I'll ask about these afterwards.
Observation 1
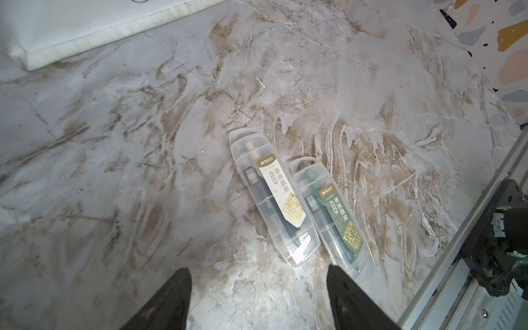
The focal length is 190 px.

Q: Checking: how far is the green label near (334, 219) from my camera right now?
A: Approx. 0.195m.
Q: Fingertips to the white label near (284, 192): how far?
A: Approx. 0.098m.
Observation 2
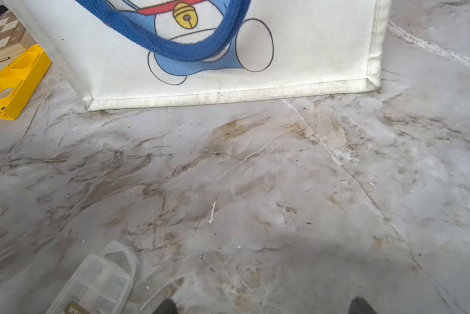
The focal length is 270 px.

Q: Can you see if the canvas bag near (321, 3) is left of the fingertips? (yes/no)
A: No.
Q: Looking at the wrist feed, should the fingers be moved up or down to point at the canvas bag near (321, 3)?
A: Up.
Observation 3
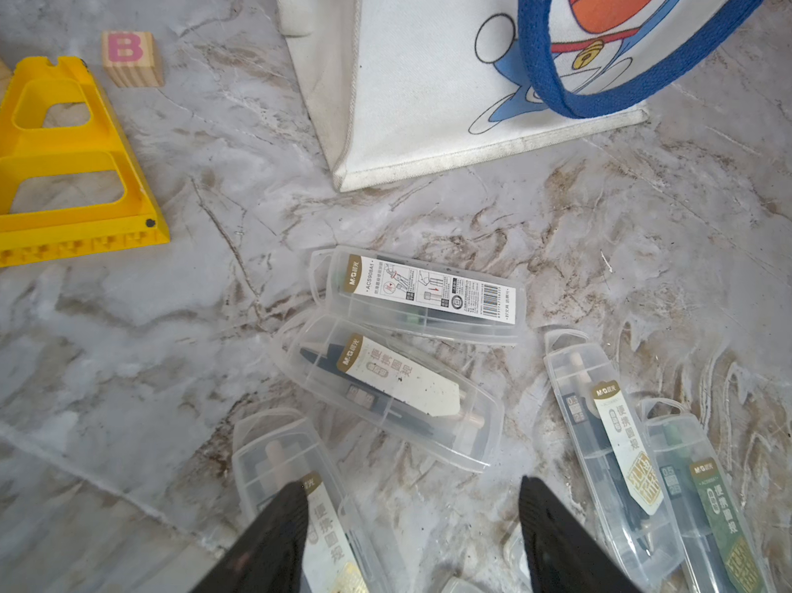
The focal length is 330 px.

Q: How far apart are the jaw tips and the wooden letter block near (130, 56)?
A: Approx. 0.310m.
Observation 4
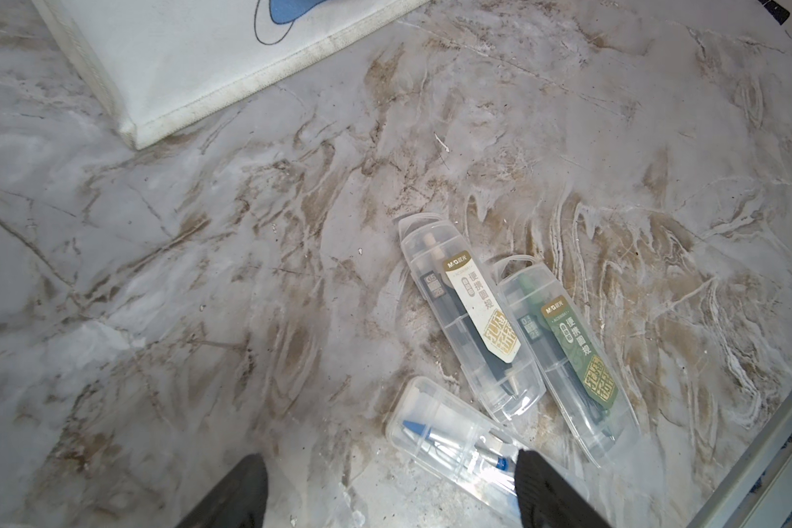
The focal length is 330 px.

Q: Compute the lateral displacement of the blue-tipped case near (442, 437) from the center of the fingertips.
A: Right: 0.030m.
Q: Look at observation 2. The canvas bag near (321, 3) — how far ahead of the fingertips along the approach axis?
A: Approx. 0.159m.
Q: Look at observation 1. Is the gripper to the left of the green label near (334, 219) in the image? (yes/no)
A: Yes.
